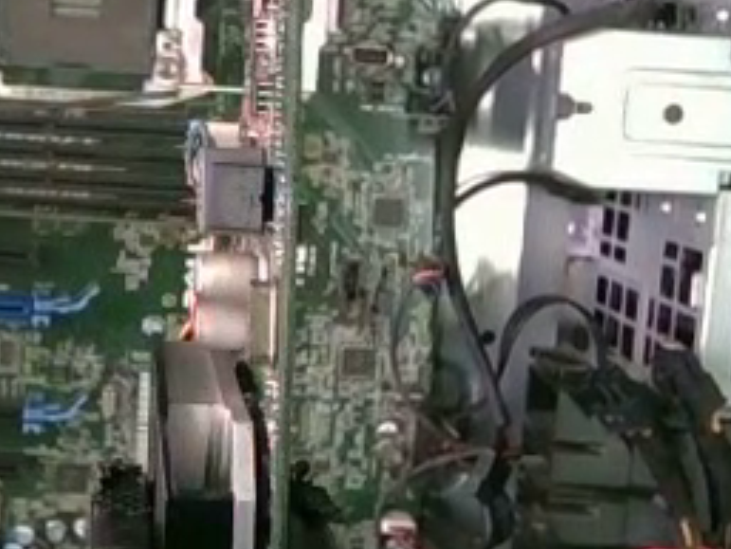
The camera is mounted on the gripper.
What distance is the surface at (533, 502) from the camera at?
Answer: Estimated at 400 mm.
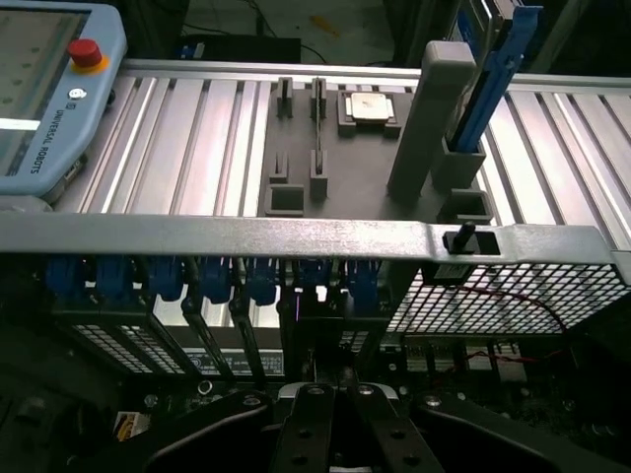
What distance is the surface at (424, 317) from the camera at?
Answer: Estimated at 217 mm.
